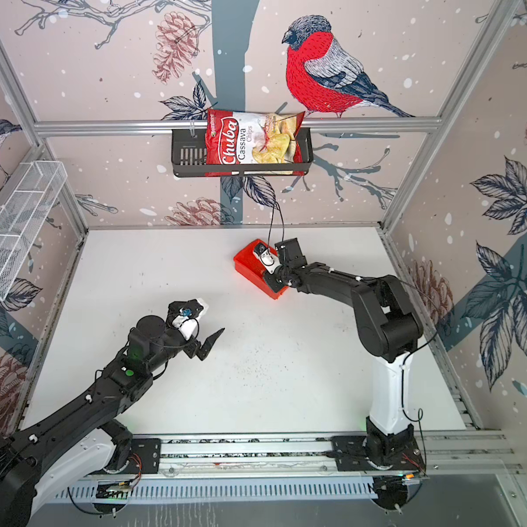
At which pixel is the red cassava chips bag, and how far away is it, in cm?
(234, 137), 88.9 cm
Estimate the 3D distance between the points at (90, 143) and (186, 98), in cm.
34.1
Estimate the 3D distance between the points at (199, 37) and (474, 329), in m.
1.049
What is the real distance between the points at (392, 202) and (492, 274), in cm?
48.0
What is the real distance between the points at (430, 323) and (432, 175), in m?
0.473
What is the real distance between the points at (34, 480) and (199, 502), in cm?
42.1
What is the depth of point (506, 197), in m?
0.738
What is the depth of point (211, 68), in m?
0.860
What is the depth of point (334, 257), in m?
1.157
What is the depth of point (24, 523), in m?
0.433
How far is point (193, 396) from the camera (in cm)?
84.2
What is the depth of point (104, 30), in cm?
78.8
